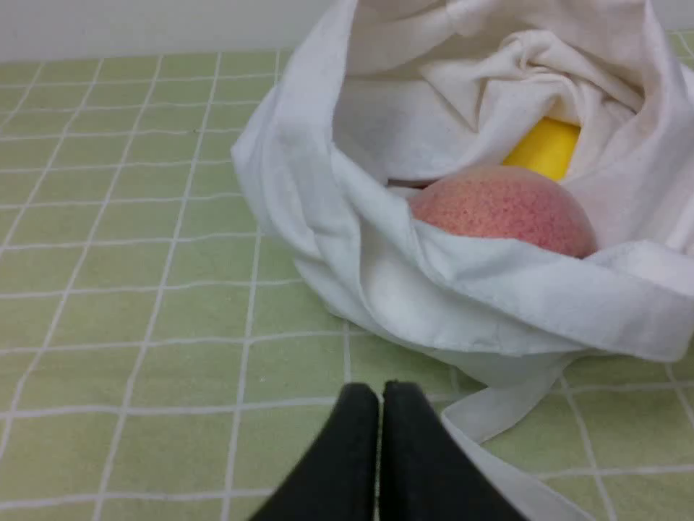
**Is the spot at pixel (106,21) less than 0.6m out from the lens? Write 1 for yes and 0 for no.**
1

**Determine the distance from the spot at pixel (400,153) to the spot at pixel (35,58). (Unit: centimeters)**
37cm.

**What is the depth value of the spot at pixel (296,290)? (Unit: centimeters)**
32cm.

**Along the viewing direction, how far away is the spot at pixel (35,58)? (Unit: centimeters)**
51cm.

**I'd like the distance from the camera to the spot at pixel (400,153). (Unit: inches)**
11in.

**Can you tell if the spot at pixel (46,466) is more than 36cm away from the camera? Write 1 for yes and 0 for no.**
0

